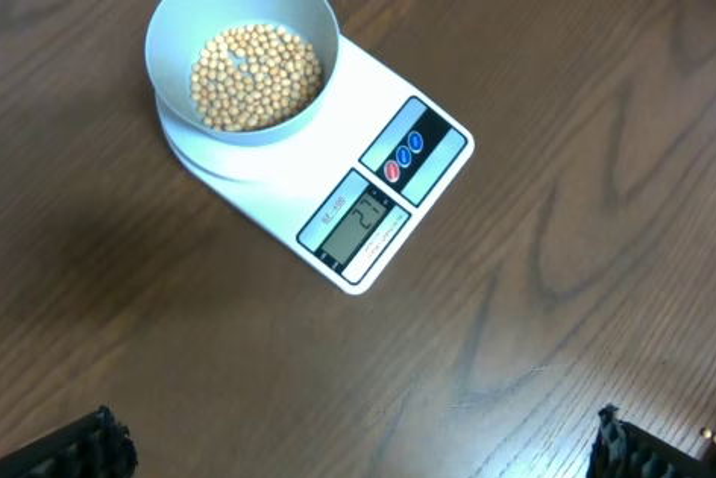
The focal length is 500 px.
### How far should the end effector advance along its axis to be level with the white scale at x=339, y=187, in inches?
Roughly 10.8 inches

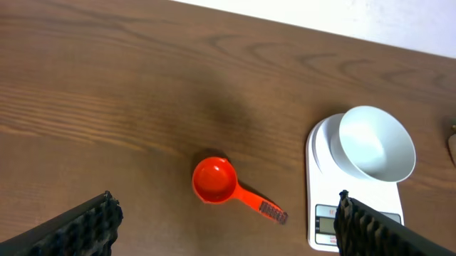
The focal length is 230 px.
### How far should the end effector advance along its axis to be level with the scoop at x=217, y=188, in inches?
Roughly 7.9 inches

